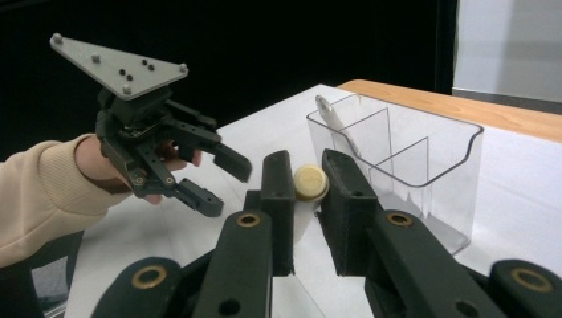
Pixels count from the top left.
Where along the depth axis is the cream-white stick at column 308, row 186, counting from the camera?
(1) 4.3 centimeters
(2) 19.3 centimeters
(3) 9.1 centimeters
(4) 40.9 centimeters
3
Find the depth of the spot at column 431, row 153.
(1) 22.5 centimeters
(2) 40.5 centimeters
1
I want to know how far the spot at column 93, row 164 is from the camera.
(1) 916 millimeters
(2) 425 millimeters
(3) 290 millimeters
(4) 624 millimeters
3
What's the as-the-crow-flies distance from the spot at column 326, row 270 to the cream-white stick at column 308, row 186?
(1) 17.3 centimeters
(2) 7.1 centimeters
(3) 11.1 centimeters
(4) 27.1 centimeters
1
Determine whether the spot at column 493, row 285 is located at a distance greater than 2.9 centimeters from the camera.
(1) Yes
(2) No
1
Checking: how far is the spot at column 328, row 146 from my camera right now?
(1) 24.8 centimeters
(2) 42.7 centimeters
1
